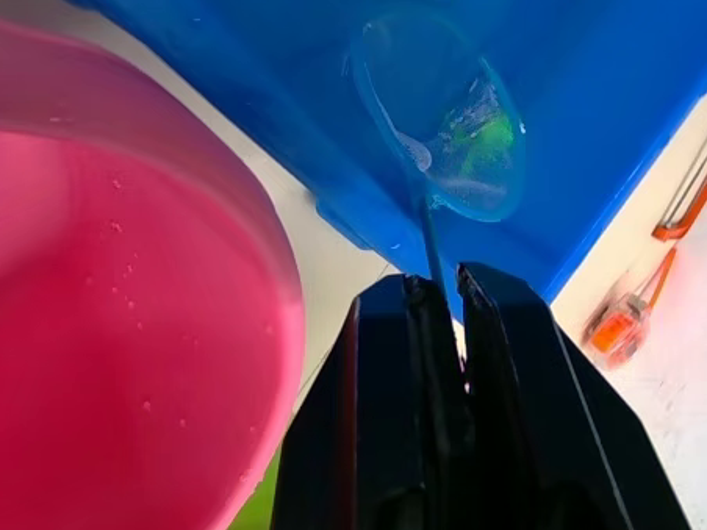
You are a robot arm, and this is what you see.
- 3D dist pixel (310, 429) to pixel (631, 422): 3 cm
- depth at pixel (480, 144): 19 cm
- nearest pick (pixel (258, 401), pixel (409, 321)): pixel (409, 321)
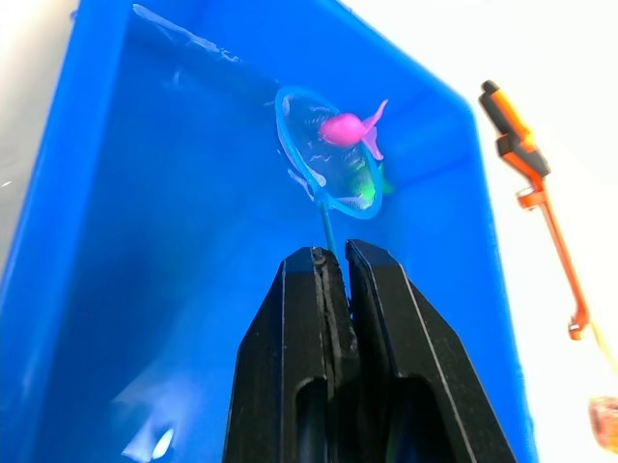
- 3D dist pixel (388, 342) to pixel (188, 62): 17 cm
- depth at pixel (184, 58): 18 cm
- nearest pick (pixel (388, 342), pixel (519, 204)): pixel (388, 342)
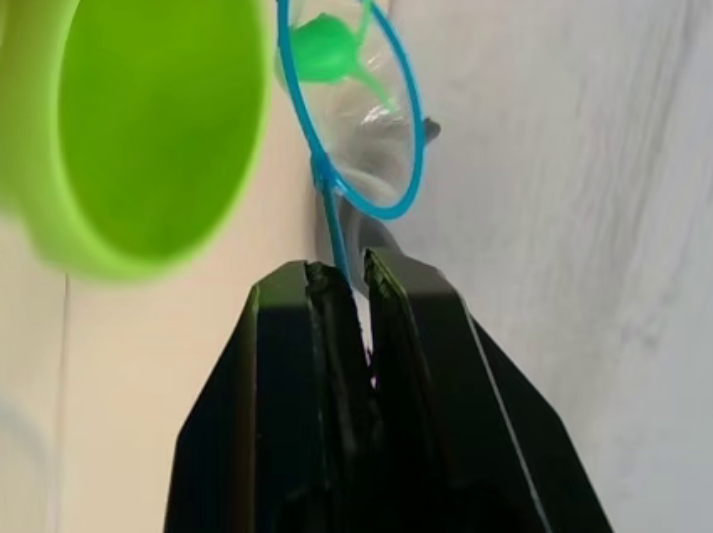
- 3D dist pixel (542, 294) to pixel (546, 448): 60 cm
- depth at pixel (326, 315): 8 cm
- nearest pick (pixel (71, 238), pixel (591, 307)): pixel (71, 238)
